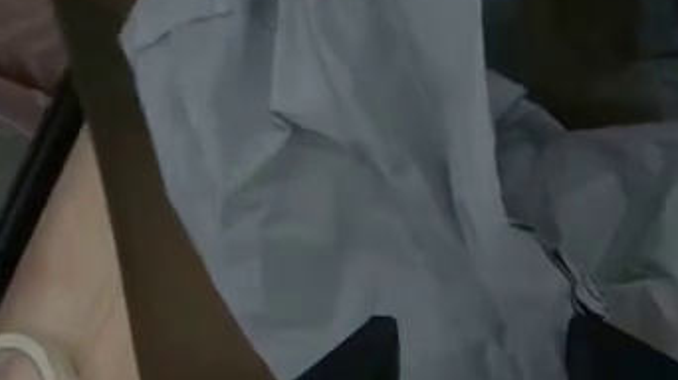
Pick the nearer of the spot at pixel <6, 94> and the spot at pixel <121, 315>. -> The spot at pixel <121, 315>.
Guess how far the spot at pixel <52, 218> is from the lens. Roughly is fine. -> 53 cm.
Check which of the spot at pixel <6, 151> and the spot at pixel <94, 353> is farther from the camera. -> The spot at pixel <6, 151>.
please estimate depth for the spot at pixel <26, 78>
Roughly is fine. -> 114 cm.
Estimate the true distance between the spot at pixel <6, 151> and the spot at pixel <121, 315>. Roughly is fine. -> 144 cm.
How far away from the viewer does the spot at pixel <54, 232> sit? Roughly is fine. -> 53 cm.
